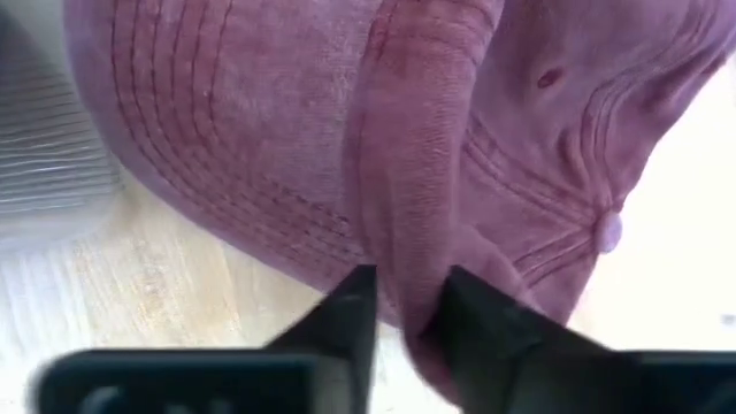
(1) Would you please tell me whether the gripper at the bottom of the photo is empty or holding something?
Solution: Holding something
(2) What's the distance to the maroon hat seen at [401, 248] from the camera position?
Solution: about 4 inches
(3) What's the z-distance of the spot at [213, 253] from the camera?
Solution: about 5 inches
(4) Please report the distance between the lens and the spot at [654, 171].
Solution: about 7 inches
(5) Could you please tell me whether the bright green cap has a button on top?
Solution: The cap does have a button on top, but it is maroon rather than bright green.
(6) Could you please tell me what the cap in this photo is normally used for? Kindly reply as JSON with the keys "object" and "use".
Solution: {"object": "cap", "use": "worn on the head to shade the face from the sun"}
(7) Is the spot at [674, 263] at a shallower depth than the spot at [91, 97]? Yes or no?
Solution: no
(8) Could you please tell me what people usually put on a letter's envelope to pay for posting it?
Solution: A postage stamp
